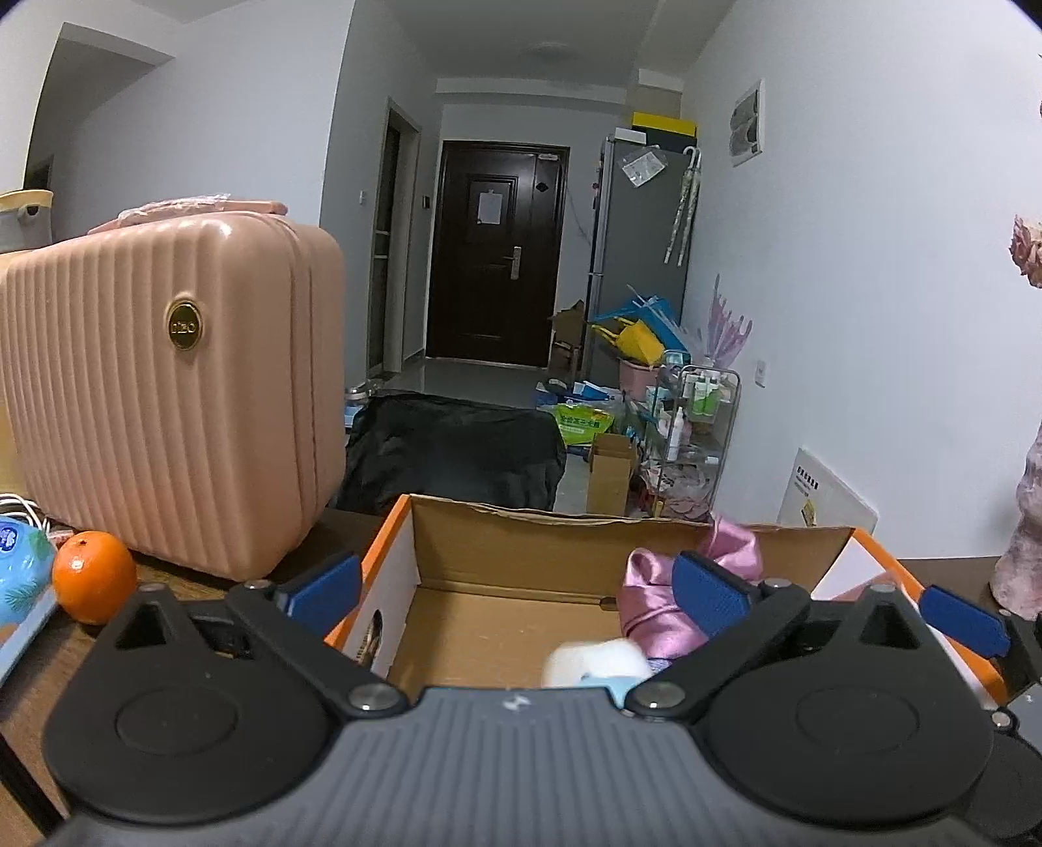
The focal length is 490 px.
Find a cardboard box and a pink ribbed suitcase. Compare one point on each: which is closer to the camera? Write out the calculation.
Cardboard box: pixel (613, 457), depth ≈ 193.4 cm
Pink ribbed suitcase: pixel (171, 359), depth ≈ 21.6 cm
Compare the depths: 21.6 < 193.4
Answer: pink ribbed suitcase
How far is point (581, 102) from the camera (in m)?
3.58
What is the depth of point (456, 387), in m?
3.81
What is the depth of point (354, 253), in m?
2.74
